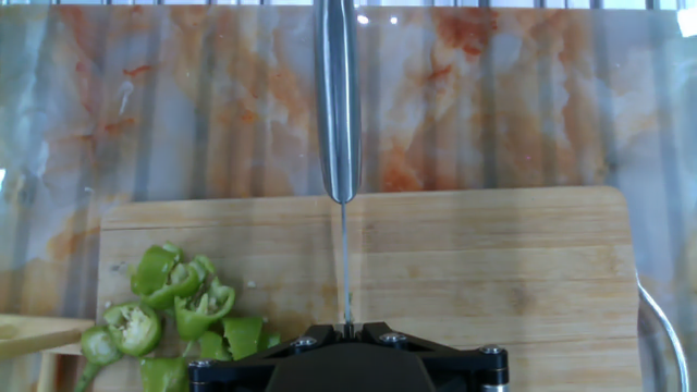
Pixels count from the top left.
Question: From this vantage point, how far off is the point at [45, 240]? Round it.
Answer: The depth of the point at [45, 240] is 34 cm.

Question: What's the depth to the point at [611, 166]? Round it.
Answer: Looking through the camera, the point at [611, 166] is about 33 cm away.

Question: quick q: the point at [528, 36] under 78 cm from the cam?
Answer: yes

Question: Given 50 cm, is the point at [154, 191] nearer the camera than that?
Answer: yes

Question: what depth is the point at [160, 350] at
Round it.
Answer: Along the camera's viewing axis, the point at [160, 350] is 31 cm out.

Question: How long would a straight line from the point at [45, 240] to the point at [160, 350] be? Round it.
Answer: The point at [45, 240] and the point at [160, 350] sit about 12 cm from each other.

